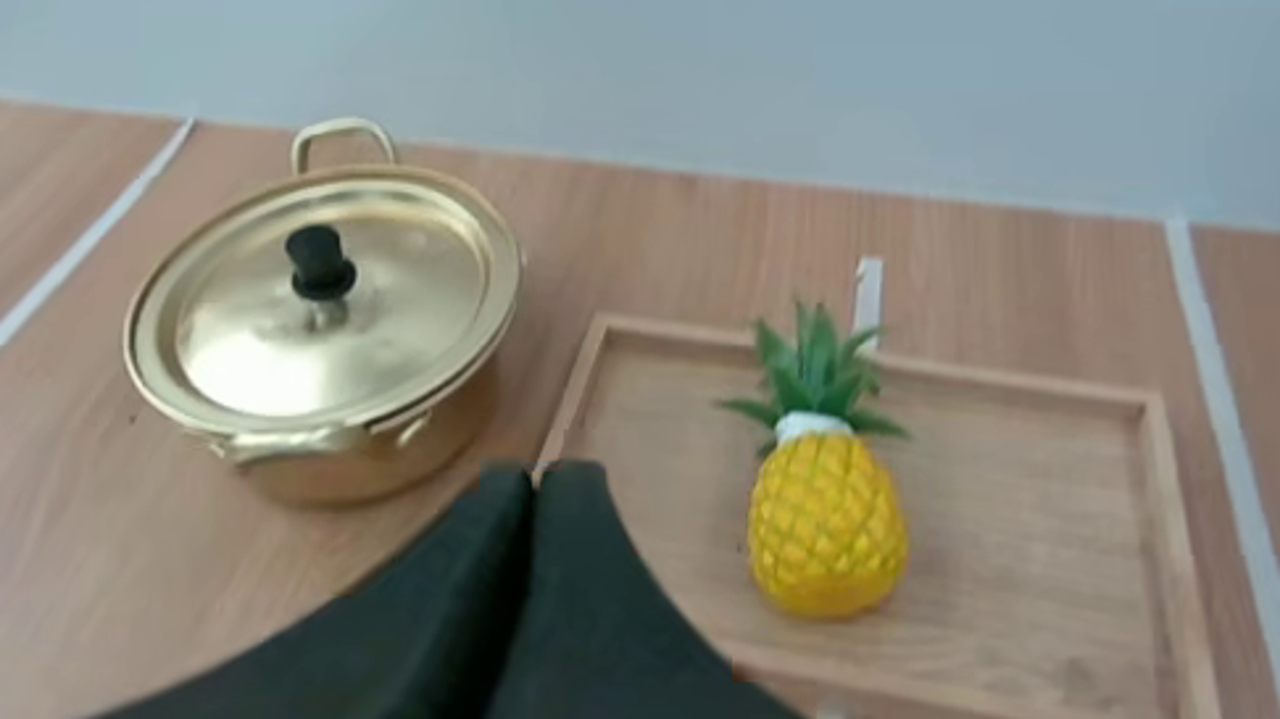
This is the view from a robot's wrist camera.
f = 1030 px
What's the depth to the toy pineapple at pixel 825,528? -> around 341 millimeters
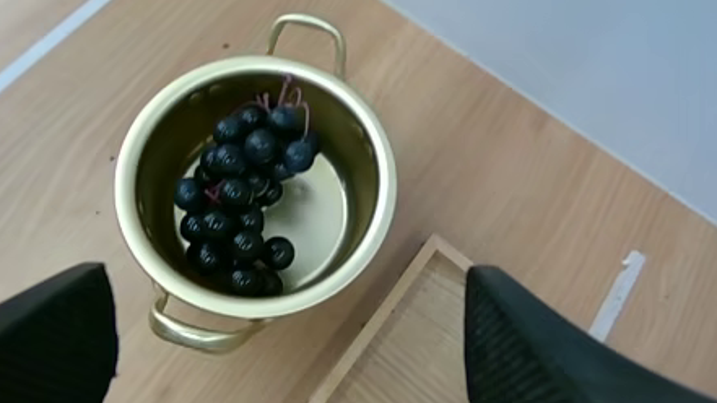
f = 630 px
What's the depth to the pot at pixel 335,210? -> around 432 millimeters
